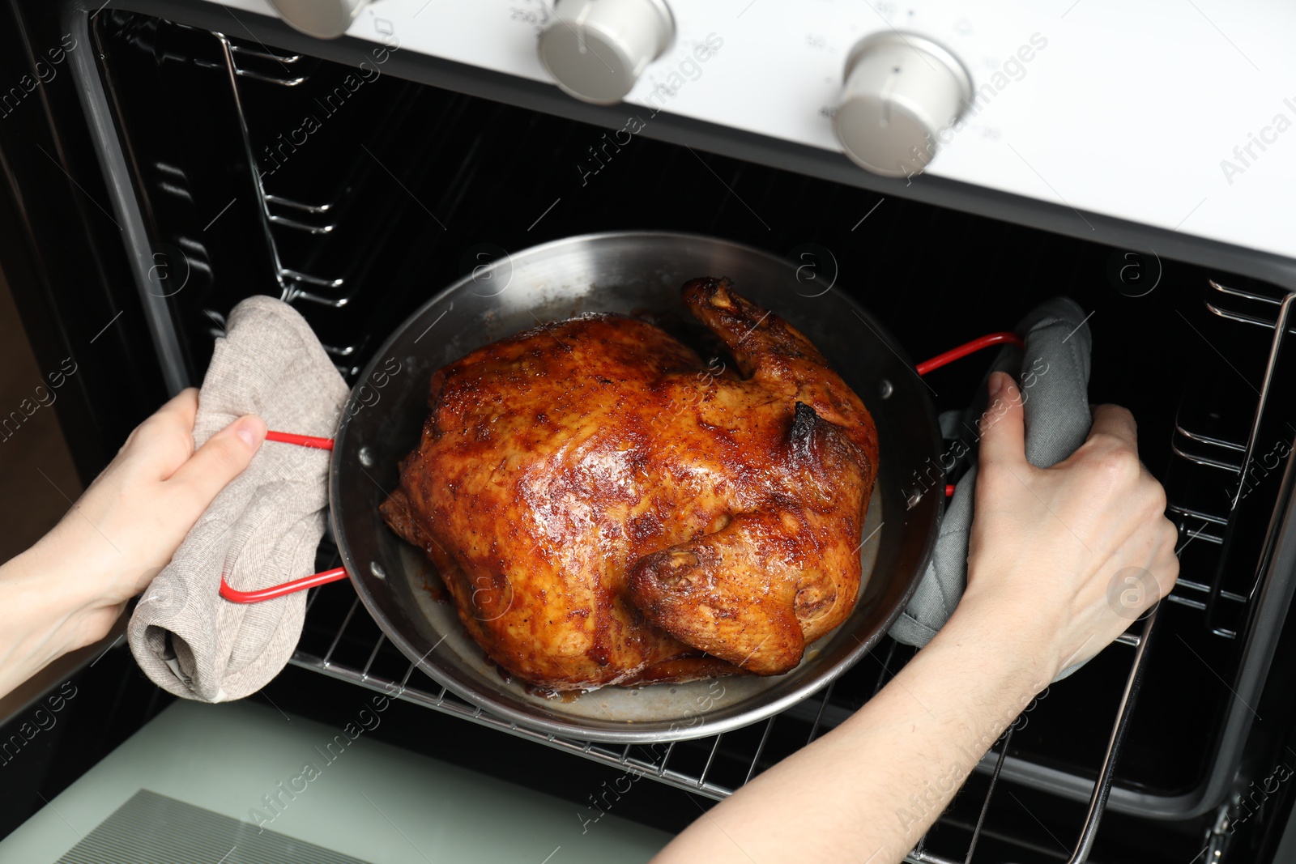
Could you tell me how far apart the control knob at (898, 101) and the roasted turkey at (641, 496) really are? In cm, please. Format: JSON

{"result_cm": 24.8}

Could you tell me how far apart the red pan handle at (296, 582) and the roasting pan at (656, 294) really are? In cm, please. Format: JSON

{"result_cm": 26.0}

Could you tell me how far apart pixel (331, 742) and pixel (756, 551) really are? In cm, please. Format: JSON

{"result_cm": 31.4}

